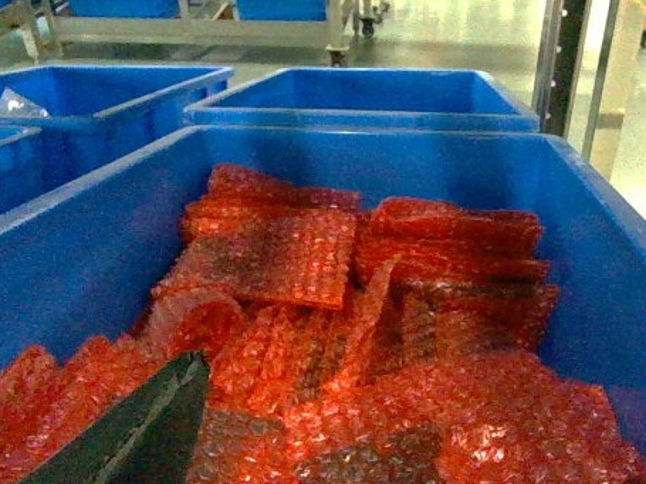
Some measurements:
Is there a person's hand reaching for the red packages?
No, there is no hand in view.
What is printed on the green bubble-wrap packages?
The bubble wrap is red, not green
Please compare the rack post at (565,13) and the spot at pixel (526,426) and say which is nearer to the camera.
the spot at pixel (526,426)
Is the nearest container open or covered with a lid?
Open, with no lid
